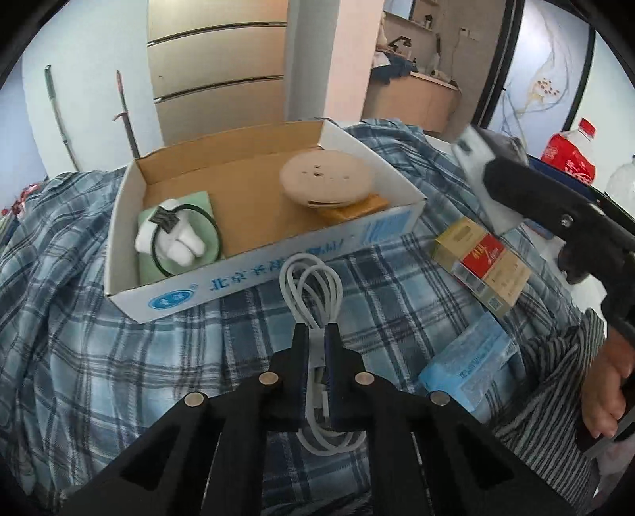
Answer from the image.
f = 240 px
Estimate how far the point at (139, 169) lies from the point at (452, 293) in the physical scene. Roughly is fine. 34 cm.
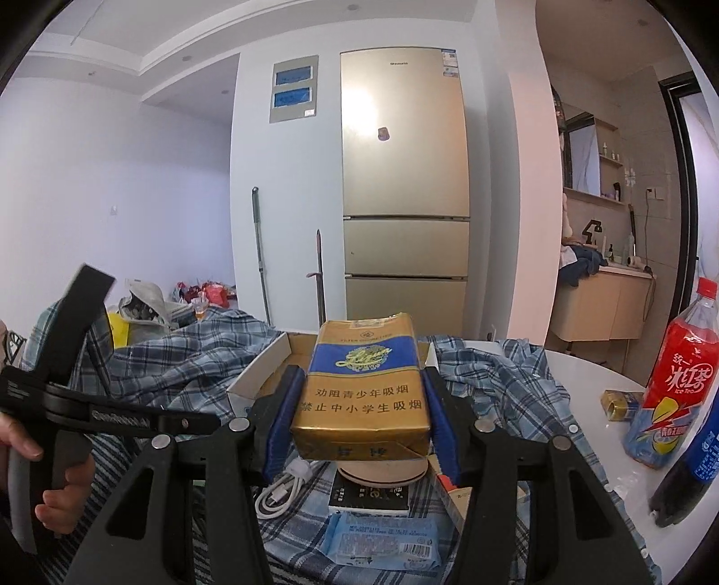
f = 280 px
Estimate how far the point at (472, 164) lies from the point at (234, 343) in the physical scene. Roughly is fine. 159 cm.
